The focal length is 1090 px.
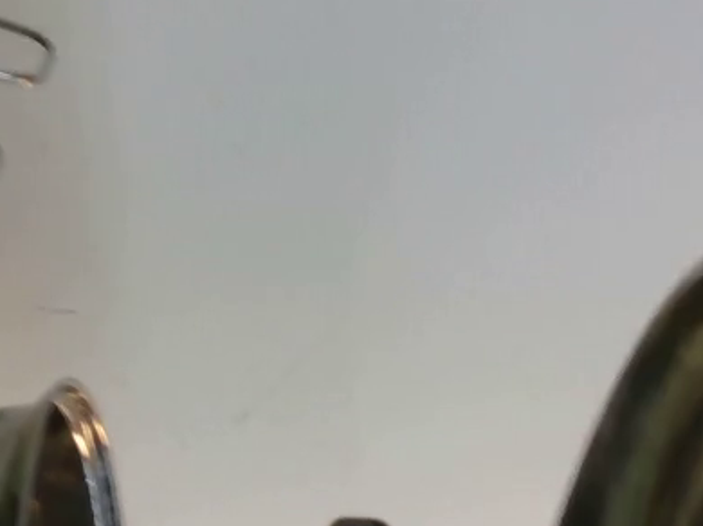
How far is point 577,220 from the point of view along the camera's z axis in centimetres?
62.7

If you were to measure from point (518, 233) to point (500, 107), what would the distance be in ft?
0.26

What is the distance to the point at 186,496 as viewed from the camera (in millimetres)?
713

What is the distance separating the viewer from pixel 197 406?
2.230 ft

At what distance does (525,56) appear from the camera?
0.57 meters

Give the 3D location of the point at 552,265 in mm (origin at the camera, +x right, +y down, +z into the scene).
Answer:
(116, 2, 643)

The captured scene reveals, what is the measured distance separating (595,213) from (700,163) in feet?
0.19

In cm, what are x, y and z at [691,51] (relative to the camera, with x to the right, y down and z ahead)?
(16.9, -10.5, 56.9)

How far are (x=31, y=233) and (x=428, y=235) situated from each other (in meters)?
0.23

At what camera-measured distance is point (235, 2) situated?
0.56m

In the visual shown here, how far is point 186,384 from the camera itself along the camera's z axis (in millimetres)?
672

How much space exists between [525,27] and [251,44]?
0.14 m

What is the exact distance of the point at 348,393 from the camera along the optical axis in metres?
0.68

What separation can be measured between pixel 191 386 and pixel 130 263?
0.09 meters

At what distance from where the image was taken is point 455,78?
581mm

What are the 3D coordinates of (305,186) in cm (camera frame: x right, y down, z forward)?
(-2.6, -4.3, 61.0)

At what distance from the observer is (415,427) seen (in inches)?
27.57

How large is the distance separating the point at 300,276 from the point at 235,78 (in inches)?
4.95
